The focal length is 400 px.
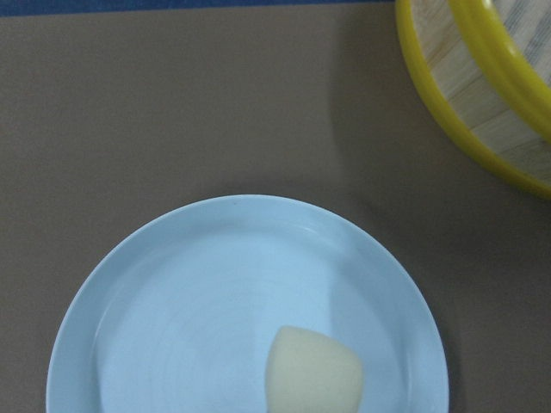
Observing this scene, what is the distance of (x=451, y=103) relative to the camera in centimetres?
19.5

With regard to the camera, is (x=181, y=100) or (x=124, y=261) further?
(x=181, y=100)

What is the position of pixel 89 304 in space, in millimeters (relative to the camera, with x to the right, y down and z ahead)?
(-88, 45, 188)

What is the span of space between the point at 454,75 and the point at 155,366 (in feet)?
0.654

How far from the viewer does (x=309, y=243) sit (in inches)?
7.98

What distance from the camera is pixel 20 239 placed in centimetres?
20.7

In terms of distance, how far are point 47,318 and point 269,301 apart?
0.114m

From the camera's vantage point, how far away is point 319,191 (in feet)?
0.694

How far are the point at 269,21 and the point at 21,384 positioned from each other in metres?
0.229

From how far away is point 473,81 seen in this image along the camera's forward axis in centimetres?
17.2

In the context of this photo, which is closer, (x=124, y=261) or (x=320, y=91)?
(x=124, y=261)

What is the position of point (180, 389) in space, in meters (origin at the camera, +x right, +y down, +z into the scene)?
(-0.047, 0.090, 0.199)

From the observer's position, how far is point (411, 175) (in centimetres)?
21.3

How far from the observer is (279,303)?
20.4 centimetres

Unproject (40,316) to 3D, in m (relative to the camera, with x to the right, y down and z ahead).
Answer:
(-0.121, 0.055, 0.204)

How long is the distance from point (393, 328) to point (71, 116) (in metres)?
0.200

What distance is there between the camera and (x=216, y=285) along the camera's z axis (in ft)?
0.668

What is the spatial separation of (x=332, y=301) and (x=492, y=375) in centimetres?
9.1

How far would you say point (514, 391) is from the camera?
20.4 centimetres

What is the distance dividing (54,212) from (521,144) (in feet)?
0.749

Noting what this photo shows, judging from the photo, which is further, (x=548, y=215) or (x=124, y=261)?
(x=548, y=215)
